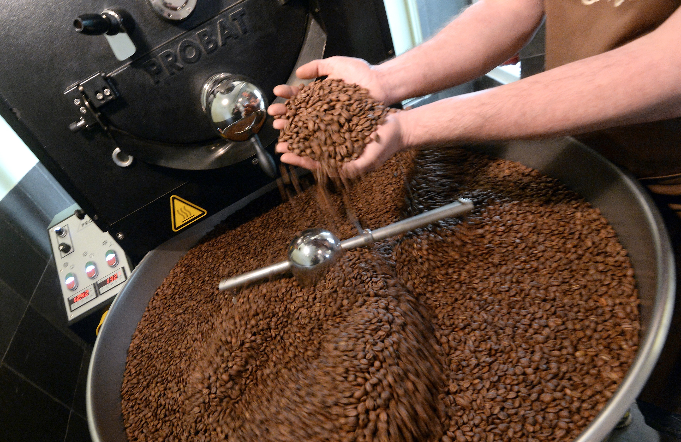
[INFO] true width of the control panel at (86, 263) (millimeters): 146
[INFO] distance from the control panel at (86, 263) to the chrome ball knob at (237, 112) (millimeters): 494
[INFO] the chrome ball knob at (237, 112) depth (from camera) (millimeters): 728
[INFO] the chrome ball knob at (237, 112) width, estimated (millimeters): 99
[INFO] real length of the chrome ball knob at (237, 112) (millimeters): 200
